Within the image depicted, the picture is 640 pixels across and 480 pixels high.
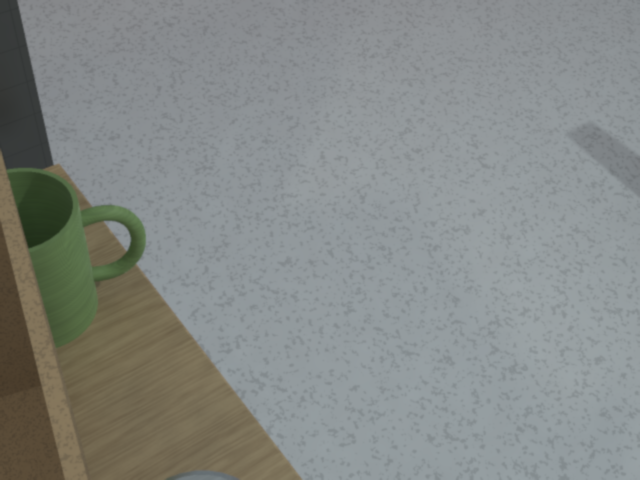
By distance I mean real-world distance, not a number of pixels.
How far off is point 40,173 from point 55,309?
0.08m

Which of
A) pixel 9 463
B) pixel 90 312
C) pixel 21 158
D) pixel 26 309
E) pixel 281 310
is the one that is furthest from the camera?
pixel 281 310

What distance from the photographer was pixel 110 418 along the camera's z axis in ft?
1.71

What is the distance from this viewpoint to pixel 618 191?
2036mm

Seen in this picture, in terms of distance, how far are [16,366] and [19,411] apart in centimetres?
3.0

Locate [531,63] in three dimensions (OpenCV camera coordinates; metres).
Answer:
(0.570, -0.476, 2.352)

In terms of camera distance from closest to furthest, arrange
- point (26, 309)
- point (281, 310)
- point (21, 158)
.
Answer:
1. point (26, 309)
2. point (21, 158)
3. point (281, 310)

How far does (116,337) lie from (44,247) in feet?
0.32

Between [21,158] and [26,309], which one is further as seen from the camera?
[21,158]

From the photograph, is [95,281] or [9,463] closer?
[9,463]

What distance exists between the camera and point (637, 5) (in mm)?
2581

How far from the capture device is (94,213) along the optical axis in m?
0.52

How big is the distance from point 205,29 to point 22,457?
199.4 centimetres

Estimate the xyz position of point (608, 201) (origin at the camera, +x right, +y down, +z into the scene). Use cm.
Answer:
(66.5, -8.9, 201.1)

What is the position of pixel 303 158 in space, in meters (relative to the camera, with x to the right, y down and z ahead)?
(-0.039, -0.191, 2.042)

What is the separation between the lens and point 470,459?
1.54m

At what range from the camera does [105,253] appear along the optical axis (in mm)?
607

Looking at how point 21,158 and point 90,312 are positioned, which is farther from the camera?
point 21,158

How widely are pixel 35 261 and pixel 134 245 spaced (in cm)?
7.6

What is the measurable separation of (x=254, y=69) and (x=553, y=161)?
78.9cm

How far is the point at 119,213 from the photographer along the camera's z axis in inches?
20.81

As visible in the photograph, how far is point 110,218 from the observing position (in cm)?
52.7

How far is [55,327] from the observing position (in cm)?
53.8
